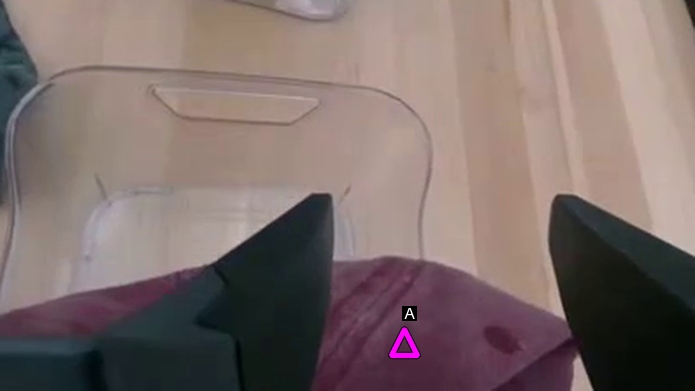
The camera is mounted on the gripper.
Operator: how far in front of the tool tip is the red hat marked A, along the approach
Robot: ~1.2 centimeters.
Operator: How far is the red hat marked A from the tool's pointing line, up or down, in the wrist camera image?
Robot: 3.6 centimeters down.
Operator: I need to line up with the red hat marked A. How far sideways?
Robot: 0.5 centimeters to the left.
